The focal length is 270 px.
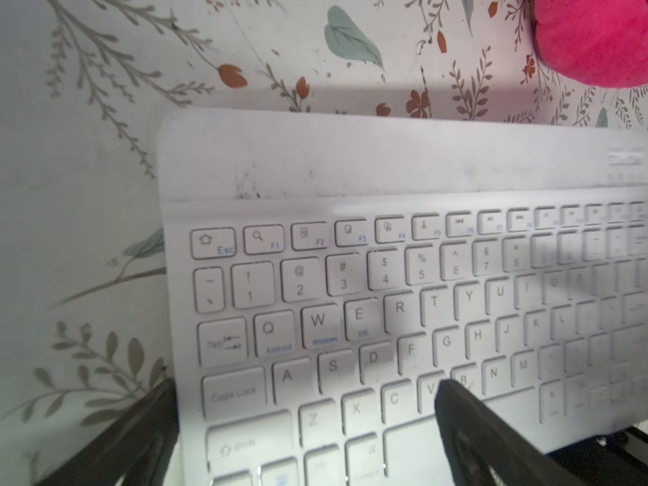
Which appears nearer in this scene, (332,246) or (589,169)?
(332,246)

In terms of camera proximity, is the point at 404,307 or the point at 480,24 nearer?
the point at 404,307

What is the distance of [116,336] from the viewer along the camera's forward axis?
0.087m

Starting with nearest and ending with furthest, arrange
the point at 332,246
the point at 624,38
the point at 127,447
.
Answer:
the point at 127,447
the point at 332,246
the point at 624,38

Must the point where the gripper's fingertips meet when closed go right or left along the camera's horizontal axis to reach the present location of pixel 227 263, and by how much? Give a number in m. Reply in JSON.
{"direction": "left", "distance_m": 0.028}

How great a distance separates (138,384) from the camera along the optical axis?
0.090 meters

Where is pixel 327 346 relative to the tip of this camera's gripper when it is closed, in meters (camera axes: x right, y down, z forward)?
(0.004, -0.015, 0.001)

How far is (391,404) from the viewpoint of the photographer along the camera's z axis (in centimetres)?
10.5

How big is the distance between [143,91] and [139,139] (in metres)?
0.015

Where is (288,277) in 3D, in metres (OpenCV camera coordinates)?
(-0.012, 0.011, 0.092)

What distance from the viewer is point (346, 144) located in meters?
0.099

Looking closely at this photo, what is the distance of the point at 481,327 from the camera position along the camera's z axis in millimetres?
120

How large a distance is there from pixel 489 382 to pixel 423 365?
3.6 centimetres

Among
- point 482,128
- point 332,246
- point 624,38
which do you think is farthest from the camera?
point 624,38

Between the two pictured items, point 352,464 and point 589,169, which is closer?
point 352,464

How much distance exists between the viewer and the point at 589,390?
0.142 meters

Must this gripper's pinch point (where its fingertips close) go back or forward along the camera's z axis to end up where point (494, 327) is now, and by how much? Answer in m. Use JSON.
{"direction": "forward", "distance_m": 0.027}

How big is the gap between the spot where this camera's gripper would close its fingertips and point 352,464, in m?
0.031

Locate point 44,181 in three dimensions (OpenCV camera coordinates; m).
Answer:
(-0.082, -0.017, 0.076)

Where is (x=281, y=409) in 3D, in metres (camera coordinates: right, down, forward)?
(-0.015, 0.053, 0.092)

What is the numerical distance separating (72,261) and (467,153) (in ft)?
0.485

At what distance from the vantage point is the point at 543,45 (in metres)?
0.172

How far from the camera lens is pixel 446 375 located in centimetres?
11.3

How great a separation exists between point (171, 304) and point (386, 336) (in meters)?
0.076

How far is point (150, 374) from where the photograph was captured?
0.301ft

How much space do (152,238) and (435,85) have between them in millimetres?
146

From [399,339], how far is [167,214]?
9.2 centimetres
